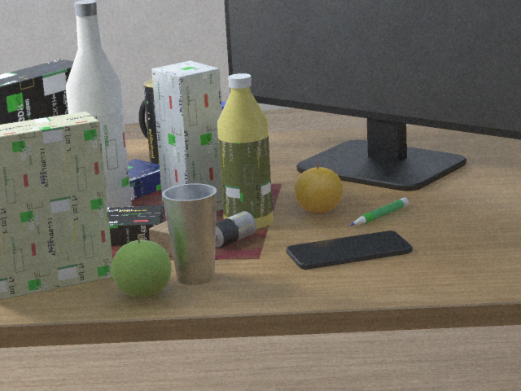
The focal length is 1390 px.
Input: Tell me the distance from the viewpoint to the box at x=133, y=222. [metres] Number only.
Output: 1.84
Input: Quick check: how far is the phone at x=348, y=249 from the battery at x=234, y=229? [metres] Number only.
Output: 0.16
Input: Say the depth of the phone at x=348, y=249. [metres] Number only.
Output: 1.76
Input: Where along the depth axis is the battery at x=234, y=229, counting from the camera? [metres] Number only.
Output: 1.81
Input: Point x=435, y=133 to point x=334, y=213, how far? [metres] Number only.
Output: 0.41
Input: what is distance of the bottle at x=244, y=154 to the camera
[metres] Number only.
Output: 1.84
